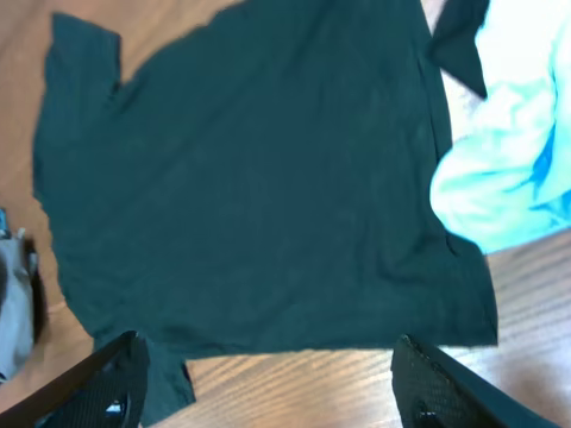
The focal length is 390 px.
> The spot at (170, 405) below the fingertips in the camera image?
yes
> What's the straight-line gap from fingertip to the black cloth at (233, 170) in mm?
341 millimetres
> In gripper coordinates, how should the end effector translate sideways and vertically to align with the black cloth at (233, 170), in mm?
41 millimetres to the left; 63 millimetres down
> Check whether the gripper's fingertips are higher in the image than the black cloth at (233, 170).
no
